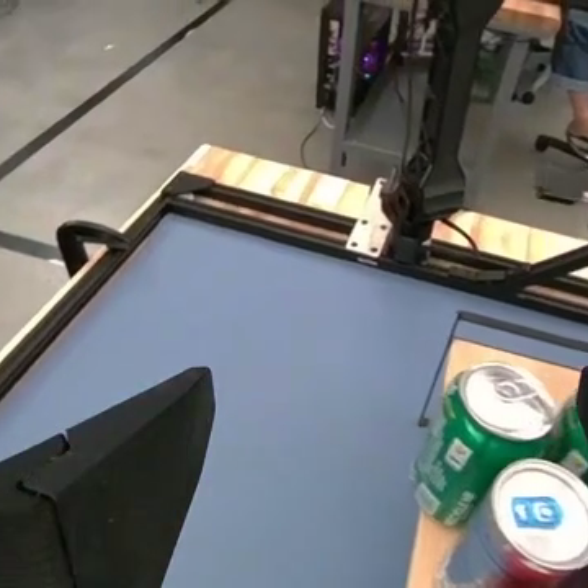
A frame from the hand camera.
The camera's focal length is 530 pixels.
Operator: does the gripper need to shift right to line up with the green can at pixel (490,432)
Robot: Yes.
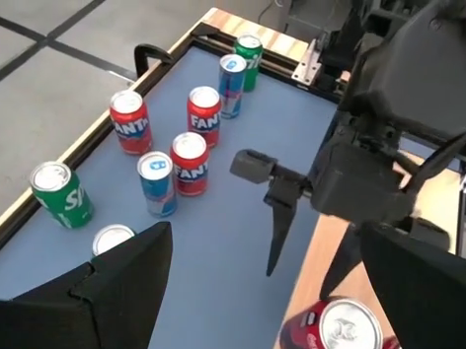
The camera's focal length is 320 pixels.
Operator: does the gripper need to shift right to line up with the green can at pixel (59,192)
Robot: No.
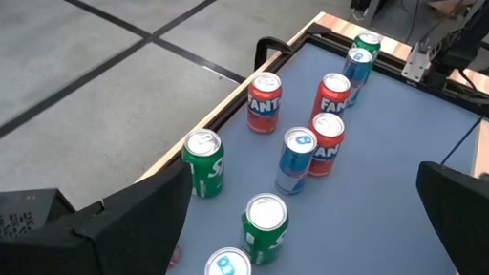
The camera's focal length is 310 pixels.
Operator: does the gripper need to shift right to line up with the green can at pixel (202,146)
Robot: No.
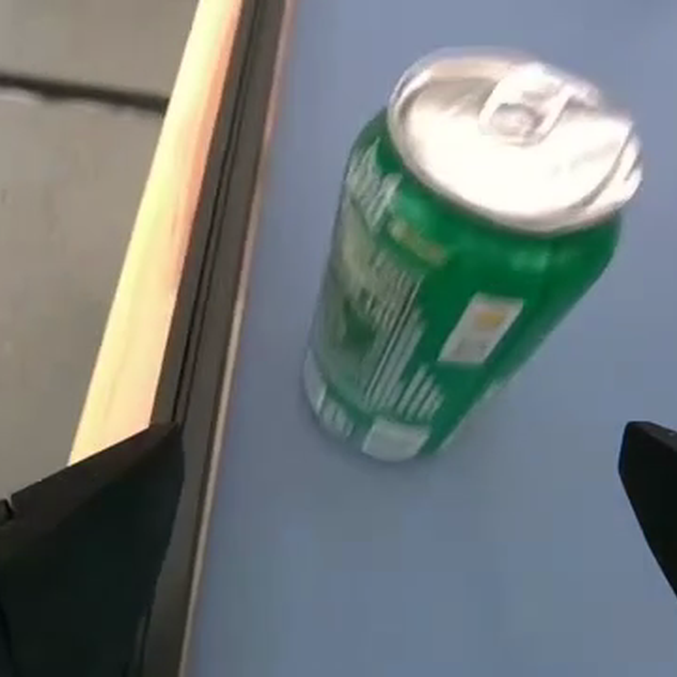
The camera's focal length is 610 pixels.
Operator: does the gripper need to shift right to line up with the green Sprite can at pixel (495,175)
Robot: Yes.
